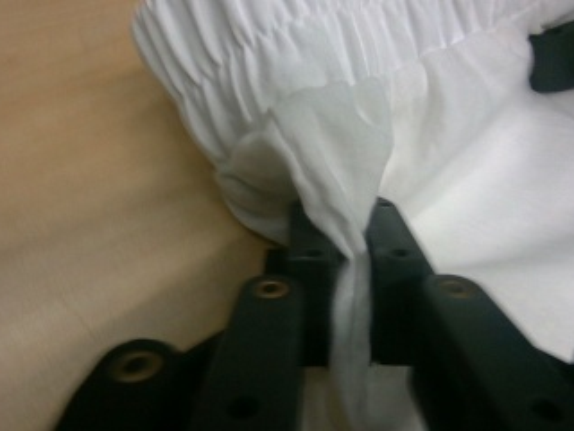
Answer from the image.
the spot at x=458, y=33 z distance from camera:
16.3 centimeters
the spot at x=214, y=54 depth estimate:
10.4 centimeters
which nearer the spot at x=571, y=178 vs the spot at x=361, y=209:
the spot at x=361, y=209
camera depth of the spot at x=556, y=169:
14.4 centimeters
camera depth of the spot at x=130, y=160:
12.1 centimeters
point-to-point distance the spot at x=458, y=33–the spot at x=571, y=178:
7.6 centimeters
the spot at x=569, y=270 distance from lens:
11.4 centimeters
